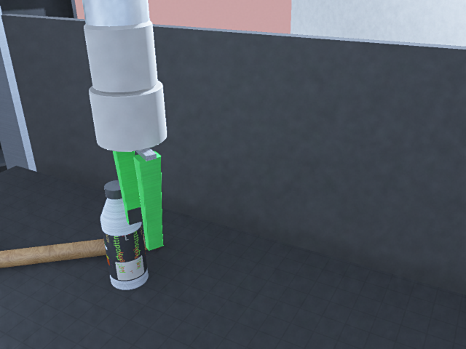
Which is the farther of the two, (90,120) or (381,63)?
(90,120)

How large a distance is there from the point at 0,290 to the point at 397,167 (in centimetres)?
58.6

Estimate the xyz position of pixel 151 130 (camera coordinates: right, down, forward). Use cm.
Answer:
(-8.1, -4.4, 46.3)

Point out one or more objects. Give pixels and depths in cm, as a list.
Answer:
- bottle (122,242): 61.5 cm

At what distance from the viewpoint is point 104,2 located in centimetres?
40.7

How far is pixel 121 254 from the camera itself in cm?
62.2

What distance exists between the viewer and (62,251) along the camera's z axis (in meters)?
0.699

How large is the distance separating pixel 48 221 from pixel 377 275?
554 millimetres

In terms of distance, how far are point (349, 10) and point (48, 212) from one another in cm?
428.5

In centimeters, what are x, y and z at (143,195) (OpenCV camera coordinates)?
(-9.1, 2.1, 47.6)

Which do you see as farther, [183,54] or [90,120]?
[90,120]

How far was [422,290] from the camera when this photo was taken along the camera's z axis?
0.636 meters

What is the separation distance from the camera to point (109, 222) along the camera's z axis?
604 millimetres

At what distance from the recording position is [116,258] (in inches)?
24.67

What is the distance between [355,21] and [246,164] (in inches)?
162.28

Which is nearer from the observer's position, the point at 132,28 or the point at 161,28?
the point at 132,28

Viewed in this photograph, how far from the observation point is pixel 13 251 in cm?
69.2

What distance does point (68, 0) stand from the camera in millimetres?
2155
